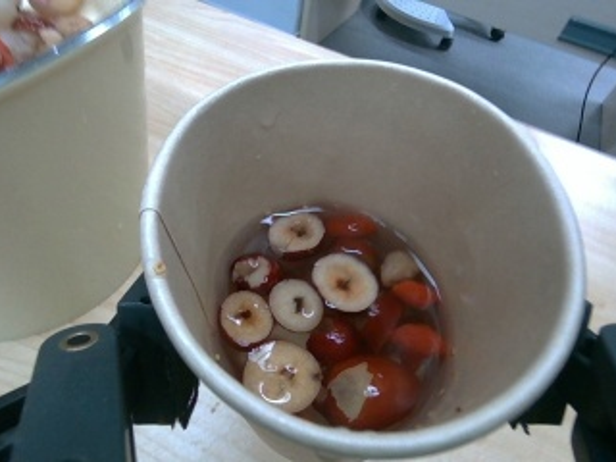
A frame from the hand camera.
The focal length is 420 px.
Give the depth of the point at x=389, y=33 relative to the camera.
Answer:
1830 mm
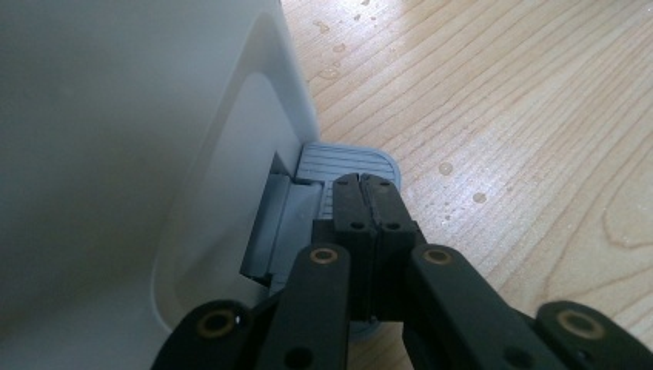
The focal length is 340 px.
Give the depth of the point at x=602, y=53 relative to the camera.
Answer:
143 mm
